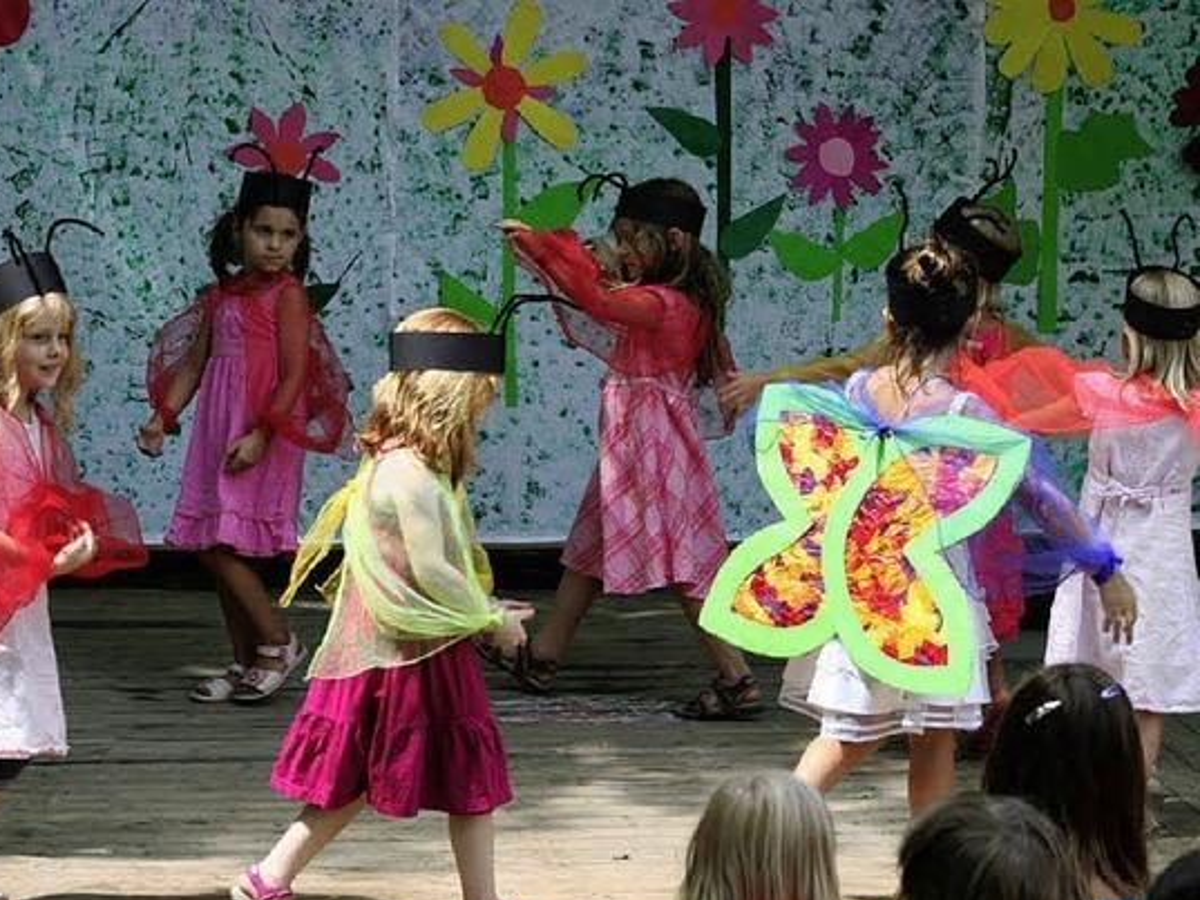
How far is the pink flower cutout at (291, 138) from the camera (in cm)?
1765.8
